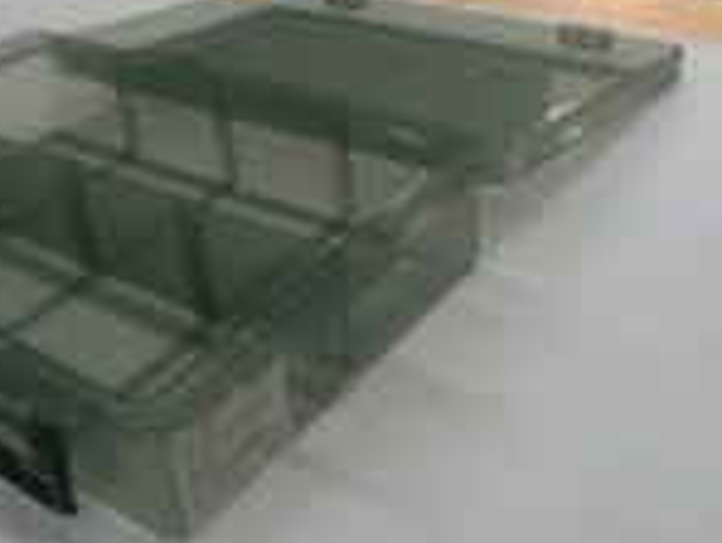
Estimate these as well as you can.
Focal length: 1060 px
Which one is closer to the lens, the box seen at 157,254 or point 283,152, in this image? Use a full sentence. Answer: Depth-wise, of the box seen at 157,254 and point 283,152, the nearer is the box seen at 157,254.
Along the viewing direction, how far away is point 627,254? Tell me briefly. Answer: The distance between the lens and point 627,254 is 30.5cm.
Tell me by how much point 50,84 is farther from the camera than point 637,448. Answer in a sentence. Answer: The depth of point 50,84 minus the depth of point 637,448 comes out to 14.9cm.
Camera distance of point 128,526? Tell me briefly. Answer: Point 128,526 lies at roughly 23.3cm from the camera.
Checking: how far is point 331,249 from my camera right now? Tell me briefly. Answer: Looking through the camera, point 331,249 is about 24.0cm away.
